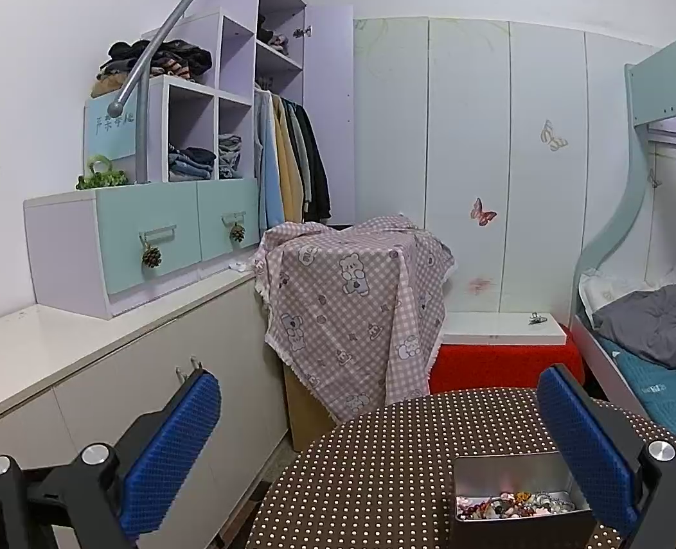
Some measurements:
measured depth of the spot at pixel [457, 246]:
1847 millimetres
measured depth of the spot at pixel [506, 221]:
1754 millimetres
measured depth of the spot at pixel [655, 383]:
947 millimetres
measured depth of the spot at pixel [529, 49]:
1521 millimetres
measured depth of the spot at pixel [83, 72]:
966 millimetres
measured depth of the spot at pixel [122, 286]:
838 millimetres
